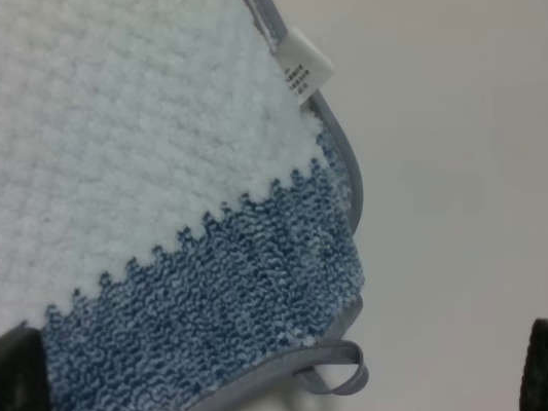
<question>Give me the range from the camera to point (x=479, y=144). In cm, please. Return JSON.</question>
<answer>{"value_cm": 28.2}</answer>
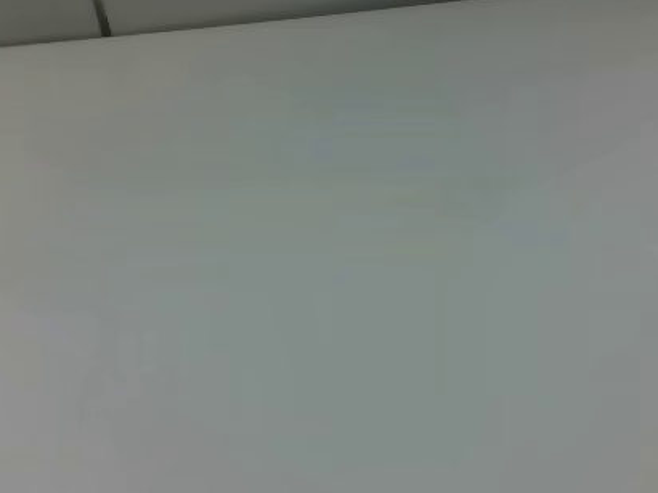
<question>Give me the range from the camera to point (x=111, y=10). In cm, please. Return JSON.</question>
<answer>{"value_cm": 68.6}</answer>
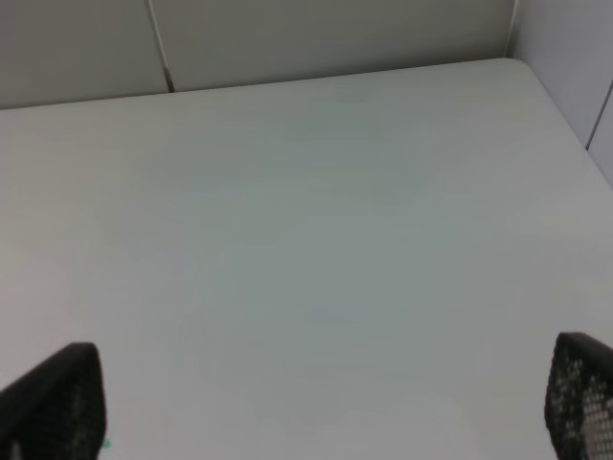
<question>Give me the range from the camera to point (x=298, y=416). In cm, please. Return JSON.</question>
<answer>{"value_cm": 39.2}</answer>
